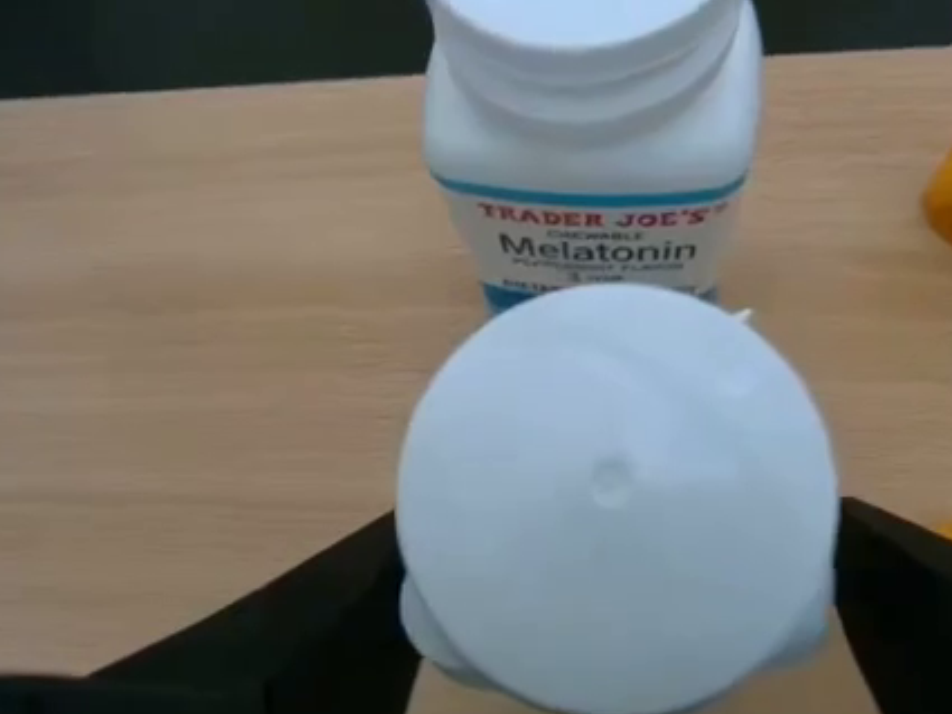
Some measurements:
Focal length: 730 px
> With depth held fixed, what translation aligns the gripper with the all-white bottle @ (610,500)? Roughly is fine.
Left: 6 millimetres, up: 25 millimetres
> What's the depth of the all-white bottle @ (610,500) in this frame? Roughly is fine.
63 millimetres
